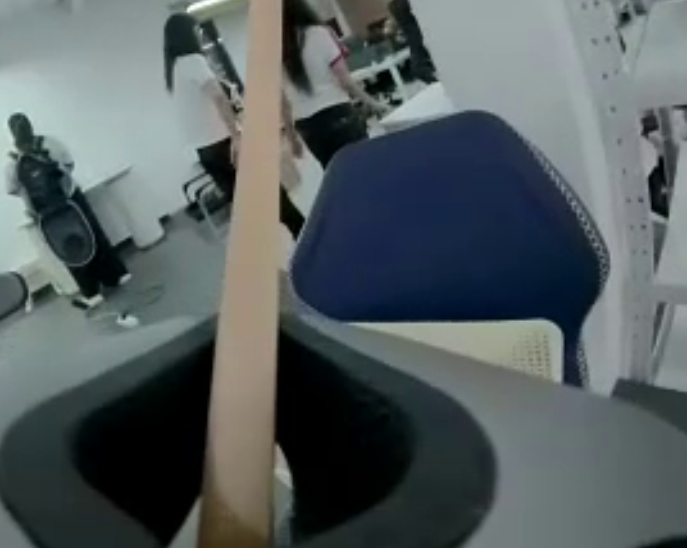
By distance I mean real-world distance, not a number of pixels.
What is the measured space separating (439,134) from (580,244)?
0.23m

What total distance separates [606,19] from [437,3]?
278 millimetres

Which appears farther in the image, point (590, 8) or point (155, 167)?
point (155, 167)

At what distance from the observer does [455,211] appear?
1.762 feet

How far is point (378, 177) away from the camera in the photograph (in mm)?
571

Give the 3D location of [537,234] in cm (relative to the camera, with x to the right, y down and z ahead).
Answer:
(24.6, -3.9, 49.2)

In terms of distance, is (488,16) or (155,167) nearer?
(488,16)

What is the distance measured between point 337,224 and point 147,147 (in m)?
3.58

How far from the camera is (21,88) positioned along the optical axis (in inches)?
99.48

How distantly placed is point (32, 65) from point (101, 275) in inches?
85.33

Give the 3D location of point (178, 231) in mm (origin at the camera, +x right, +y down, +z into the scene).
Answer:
(-1638, -358, 3675)

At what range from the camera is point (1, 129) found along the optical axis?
253.1 cm

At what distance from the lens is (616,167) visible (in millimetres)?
643

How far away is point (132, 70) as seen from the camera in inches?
122.55

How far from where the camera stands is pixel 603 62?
53.0cm

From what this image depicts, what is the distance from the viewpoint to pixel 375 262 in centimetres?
61.5

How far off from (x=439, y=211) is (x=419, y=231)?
4.3 cm

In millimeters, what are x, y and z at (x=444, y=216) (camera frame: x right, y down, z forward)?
(142, -75, 546)

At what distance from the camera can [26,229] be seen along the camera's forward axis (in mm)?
2652

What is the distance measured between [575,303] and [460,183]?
219 millimetres

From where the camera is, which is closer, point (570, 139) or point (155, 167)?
point (570, 139)
